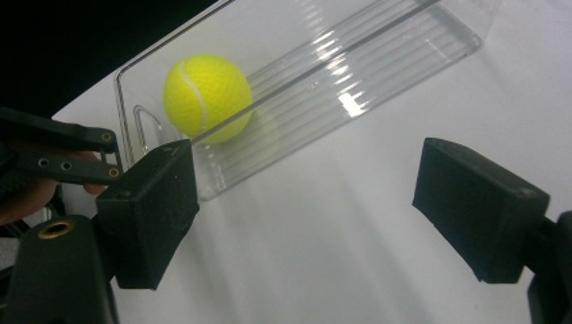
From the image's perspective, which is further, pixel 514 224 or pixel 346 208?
pixel 346 208

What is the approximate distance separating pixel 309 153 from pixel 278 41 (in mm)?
124

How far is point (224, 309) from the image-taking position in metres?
0.204

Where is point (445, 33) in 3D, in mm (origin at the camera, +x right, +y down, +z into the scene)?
(126, -101, 229)

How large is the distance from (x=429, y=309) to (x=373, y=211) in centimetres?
6.5

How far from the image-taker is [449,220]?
0.279 feet

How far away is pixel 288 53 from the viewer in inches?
10.73

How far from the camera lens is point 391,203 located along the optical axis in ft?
0.644

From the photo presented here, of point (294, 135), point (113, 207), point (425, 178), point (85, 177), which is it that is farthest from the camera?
point (294, 135)

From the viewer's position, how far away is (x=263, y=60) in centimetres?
28.0

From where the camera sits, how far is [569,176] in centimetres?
17.1

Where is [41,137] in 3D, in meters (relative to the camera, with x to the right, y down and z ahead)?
(-0.136, -0.014, 0.163)

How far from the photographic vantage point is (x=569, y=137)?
179mm

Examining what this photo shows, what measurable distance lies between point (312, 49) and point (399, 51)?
7.5cm

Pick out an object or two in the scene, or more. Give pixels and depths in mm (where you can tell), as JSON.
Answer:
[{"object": "yellow tennis ball", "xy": [208, 96], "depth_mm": 203}, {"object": "long clear plastic tray", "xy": [350, 74]}]

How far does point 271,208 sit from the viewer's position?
8.75 inches

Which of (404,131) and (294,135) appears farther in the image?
(294,135)

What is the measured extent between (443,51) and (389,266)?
0.165m
